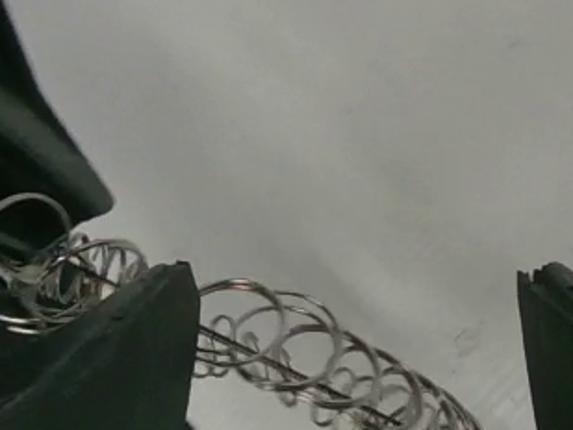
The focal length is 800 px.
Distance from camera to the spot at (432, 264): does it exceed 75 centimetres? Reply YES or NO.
NO
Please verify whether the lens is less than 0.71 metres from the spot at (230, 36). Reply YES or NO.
YES
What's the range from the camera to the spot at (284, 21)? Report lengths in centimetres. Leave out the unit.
41.6
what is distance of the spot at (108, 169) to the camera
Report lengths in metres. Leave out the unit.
0.424
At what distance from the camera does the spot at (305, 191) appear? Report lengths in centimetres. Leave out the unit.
38.2
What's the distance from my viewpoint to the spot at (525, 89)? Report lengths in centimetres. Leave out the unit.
36.0
